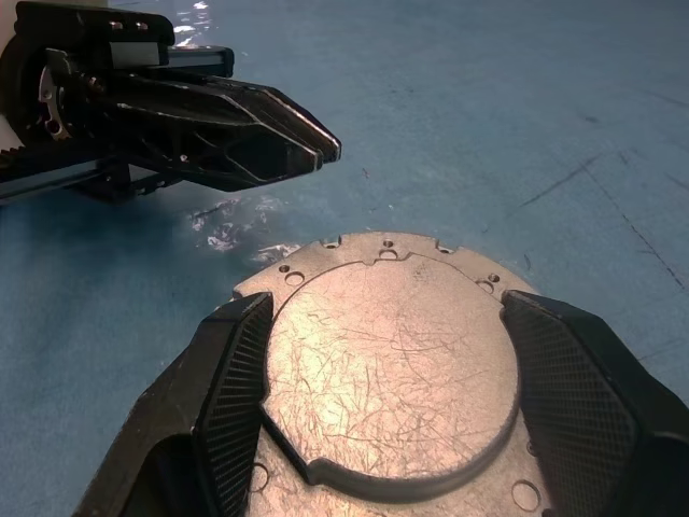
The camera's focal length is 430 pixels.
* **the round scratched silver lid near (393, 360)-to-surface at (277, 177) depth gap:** 2.7 cm
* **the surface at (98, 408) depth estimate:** 13.1 cm
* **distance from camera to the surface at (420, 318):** 10.0 cm
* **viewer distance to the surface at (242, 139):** 11.4 cm
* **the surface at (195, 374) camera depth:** 7.1 cm
